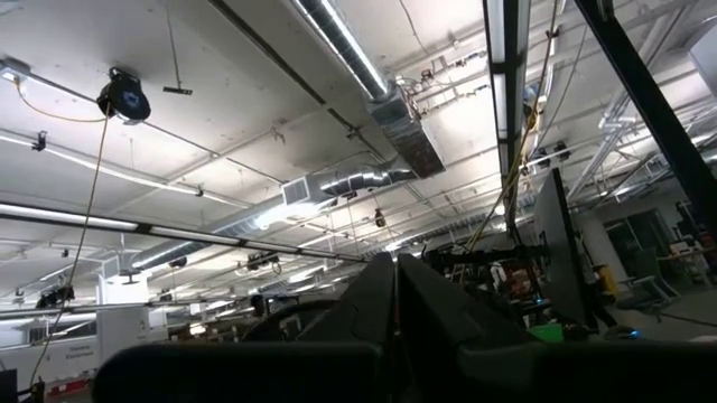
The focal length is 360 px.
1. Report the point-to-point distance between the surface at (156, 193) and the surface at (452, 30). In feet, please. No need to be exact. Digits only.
11
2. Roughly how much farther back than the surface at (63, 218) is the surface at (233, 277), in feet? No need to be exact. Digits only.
9
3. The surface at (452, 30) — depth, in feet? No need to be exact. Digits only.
9
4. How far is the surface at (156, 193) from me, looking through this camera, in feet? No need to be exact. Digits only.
12
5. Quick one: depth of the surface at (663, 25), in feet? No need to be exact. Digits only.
10
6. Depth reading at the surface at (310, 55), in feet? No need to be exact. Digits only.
9
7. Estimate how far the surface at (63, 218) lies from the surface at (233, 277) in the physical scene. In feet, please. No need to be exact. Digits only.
9
